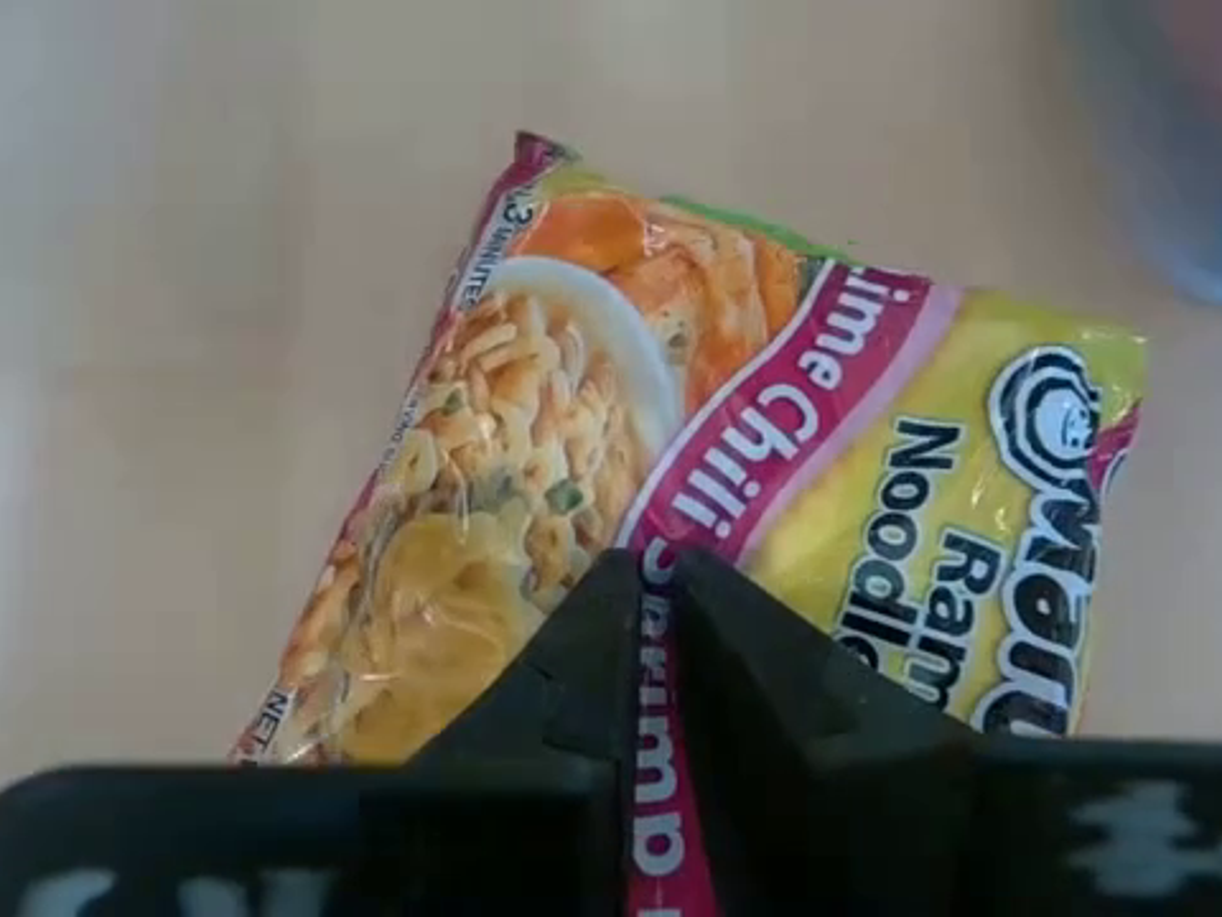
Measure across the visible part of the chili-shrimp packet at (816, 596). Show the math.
Actual size ≈ 9.1 cm
Edge pixels: (396, 436), (1078, 697)
Apparent size = √((1078 − 396)² + (697 − 436)²) = 730 px
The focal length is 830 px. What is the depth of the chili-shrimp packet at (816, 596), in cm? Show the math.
Depth = focal length × actual size / apparent size = 830 × 9.1 / 730 = 10.3 cm
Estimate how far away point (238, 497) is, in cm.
14.0
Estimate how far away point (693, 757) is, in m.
0.089
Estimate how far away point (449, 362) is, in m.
0.113
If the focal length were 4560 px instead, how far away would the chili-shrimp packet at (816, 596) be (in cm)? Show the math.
Depth = focal length × actual size / apparent size = 4560 × 9.1 / 730 = 56.8 cm
